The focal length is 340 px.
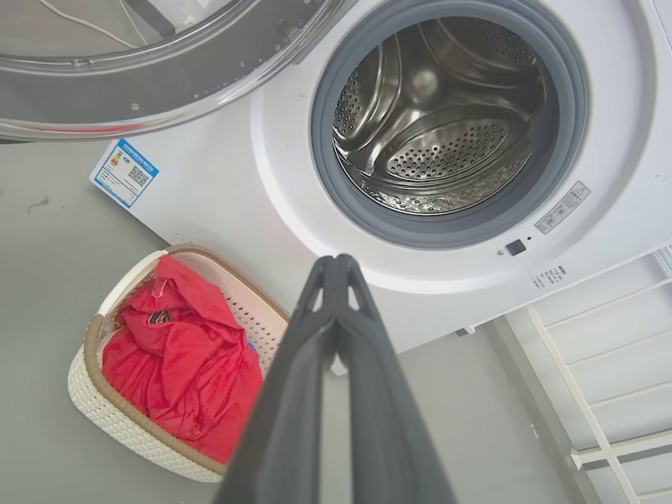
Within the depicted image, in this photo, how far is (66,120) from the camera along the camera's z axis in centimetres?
23.3

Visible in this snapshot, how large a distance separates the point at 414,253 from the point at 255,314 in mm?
278

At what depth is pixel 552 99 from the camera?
0.393 m

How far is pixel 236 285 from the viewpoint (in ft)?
1.776

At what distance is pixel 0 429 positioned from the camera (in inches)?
14.83

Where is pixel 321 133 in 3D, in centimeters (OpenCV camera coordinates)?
(-2.0, -16.0, 45.8)

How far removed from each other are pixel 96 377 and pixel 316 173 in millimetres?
349

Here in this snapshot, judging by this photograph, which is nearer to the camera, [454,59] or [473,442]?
[454,59]

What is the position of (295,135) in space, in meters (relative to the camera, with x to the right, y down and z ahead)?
(-0.056, -0.160, 0.467)

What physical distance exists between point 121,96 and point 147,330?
0.970ft

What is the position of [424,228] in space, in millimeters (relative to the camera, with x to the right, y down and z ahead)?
(138, -37, 534)

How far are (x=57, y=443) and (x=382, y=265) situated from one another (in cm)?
48.4

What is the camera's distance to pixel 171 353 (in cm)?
45.1

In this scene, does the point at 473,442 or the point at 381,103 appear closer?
the point at 381,103

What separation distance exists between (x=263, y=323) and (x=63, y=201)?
1.218ft

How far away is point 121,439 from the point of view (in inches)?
16.12

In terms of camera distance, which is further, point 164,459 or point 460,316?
point 460,316

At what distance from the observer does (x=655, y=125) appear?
1.183 ft

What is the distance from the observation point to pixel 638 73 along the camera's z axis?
342 millimetres

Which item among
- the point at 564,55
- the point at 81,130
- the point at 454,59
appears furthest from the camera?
the point at 454,59

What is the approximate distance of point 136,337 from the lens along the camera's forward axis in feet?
1.479

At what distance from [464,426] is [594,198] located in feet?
2.986

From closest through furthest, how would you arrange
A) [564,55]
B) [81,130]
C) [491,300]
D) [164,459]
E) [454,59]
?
[81,130] → [564,55] → [164,459] → [491,300] → [454,59]
